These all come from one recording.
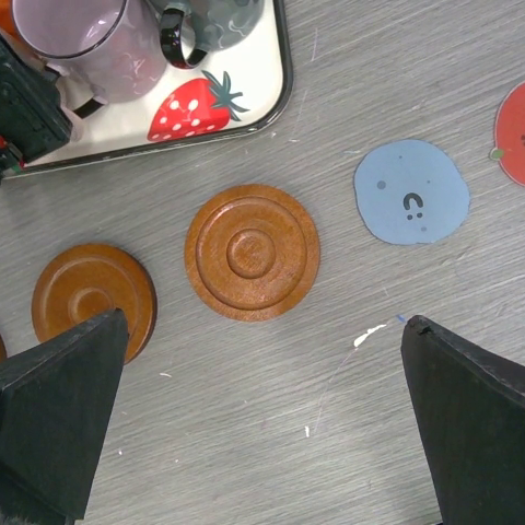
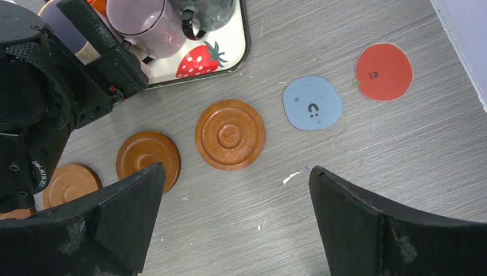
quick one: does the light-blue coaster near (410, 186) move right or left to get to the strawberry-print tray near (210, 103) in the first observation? left
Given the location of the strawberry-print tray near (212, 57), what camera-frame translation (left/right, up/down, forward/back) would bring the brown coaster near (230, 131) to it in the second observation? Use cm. 3.0 left / 12.1 up / 1.5 forward
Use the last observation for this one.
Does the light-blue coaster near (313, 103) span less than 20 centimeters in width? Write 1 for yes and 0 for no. 1
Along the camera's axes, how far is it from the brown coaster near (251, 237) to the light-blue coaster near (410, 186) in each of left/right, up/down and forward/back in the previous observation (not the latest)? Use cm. 12.4 right / 4.0 up / 1.2 back
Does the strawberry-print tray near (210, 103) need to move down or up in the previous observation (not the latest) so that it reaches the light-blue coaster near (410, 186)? down
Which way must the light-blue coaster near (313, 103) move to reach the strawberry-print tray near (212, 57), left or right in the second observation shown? left
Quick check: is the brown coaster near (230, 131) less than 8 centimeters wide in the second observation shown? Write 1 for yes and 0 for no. 0
